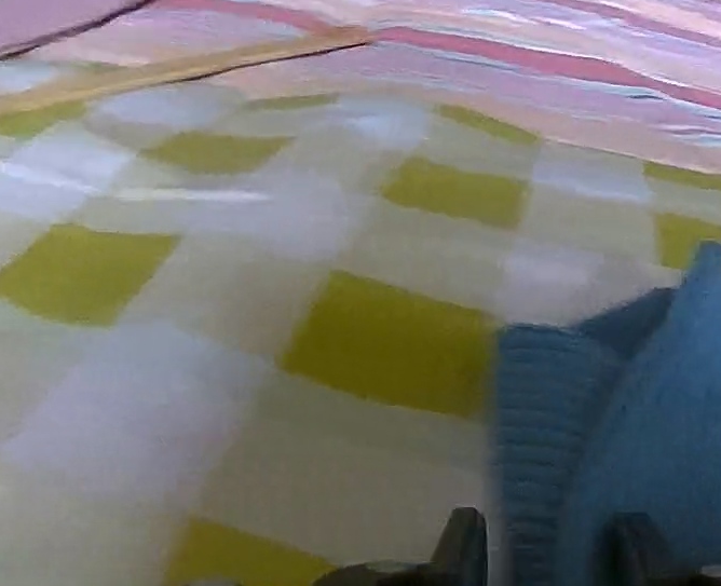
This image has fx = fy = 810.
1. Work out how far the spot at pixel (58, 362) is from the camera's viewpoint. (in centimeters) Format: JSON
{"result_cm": 21.4}
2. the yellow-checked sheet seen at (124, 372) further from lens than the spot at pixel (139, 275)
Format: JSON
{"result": false}
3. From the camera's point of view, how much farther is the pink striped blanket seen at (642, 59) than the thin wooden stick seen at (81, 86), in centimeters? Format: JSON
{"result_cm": 18.3}
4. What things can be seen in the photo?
Checked cloth, striped pink cloth, blue ribbed fabric, thin tan strip, dark gripper tips
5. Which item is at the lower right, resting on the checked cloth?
A blue fabric item with a ribbed edge
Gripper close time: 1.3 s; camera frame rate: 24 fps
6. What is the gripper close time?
The gripper close time is 1.3 s.
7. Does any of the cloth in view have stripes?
Yes
